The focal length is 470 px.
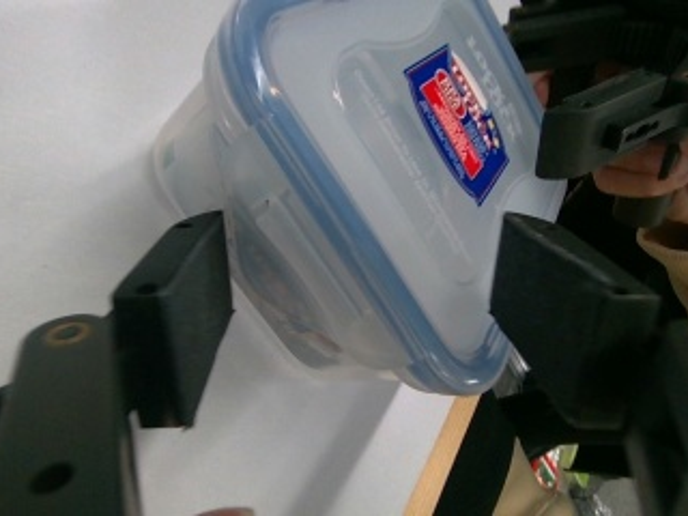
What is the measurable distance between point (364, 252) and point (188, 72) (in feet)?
0.27

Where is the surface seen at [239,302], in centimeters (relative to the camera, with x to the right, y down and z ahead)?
(-2.7, 1.2, 12.1)

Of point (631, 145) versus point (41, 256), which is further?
point (631, 145)

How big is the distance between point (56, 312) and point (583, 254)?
0.329 feet

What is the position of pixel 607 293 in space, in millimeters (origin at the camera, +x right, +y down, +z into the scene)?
(41, 6, 73)

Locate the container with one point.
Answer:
(381,160)

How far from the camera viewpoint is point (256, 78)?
3.13 inches

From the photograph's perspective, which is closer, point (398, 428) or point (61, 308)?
point (61, 308)

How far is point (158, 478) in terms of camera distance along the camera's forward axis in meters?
0.10

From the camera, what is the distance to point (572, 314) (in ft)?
0.26

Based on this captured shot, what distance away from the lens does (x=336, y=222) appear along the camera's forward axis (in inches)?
3.33

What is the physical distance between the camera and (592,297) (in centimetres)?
7.5

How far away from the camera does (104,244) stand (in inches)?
3.98

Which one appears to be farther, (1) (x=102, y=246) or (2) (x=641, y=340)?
(1) (x=102, y=246)

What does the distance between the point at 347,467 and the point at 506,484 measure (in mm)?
249

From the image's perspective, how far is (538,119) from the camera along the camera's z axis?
0.525ft

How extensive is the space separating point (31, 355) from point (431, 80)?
102 millimetres

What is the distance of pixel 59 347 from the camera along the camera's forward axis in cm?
6.1
